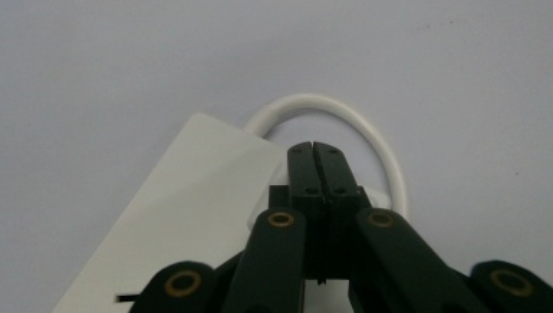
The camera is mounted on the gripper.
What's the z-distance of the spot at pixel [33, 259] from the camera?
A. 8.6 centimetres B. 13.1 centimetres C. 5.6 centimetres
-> B
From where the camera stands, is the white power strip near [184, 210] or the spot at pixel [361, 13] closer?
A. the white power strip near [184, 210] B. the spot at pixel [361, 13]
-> A
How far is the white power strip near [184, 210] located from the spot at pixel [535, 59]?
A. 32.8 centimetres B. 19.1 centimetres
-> B
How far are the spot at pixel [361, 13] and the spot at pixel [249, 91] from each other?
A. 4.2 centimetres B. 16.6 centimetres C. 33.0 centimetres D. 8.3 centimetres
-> D
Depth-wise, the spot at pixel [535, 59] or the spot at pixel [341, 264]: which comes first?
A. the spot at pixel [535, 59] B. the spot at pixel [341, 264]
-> B
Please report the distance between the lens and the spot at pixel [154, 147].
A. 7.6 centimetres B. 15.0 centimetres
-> B
